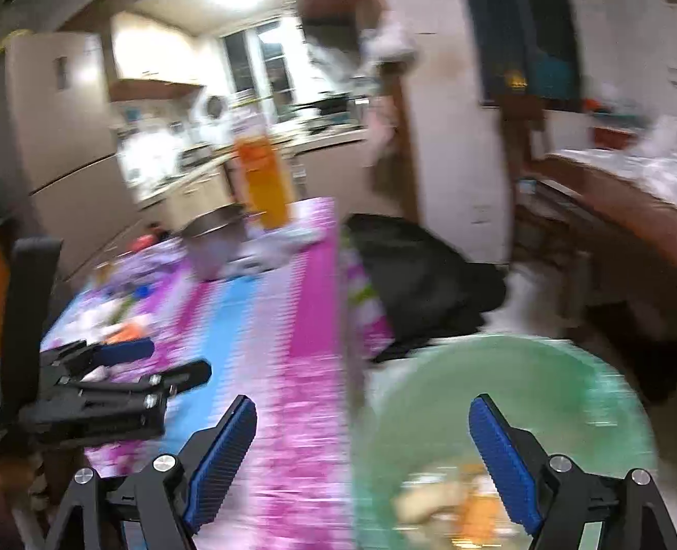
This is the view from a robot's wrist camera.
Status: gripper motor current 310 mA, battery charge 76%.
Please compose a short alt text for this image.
Black grippers with blue pads are seen near a striped tablecloth and a pale green container in a cluttered home.
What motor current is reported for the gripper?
The reported gripper motor current is 310 mA.
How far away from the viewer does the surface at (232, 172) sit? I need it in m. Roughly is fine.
3.0 meters
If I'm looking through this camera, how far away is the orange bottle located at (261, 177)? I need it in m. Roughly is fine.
0.6 meters
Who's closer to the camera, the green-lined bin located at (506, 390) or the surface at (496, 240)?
the green-lined bin located at (506, 390)
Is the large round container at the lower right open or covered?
Open at the top
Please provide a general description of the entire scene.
The photo shows a cluttered domestic interior, blurred by motion, with a kitchen area in the background. A table with a striped, colourful covering holds a metal pot and various other items, and a pale green round container stands beside it. Black gripper parts with blue pads are visible in the foreground.
